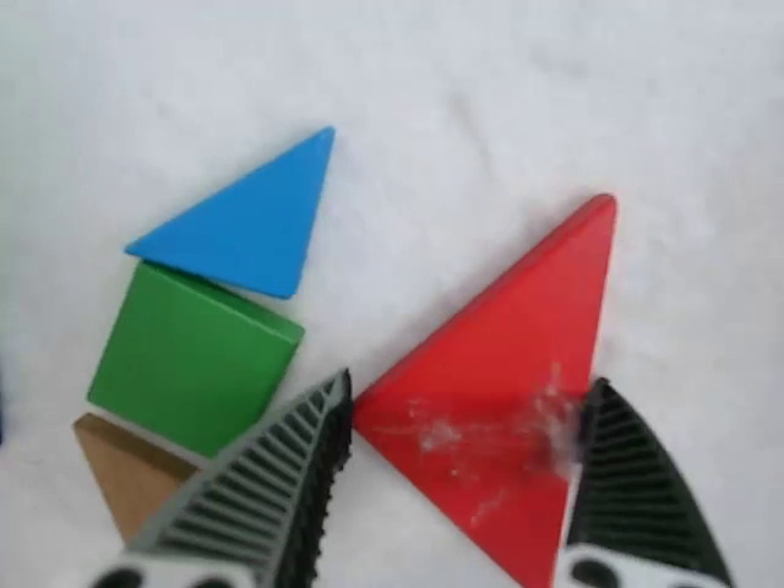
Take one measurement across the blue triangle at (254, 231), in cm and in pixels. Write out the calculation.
Physical span ~ 2.3 cm
Opposite edges: (228, 187), (292, 295)
Apparent span = sqrt((292 - 228)**2 + (295 - 187)**2) = 126 px
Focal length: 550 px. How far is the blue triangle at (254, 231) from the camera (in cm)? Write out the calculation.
Depth = focal length * physical span / apparent span = 550 * 2.3 / 126 = 10.0 cm
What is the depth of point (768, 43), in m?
0.10
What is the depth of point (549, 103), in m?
0.10
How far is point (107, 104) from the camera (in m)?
0.10
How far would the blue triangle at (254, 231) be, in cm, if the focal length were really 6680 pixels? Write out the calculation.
Depth = focal length * physical span / apparent span = 6680 * 2.3 / 126 = 121.9 cm
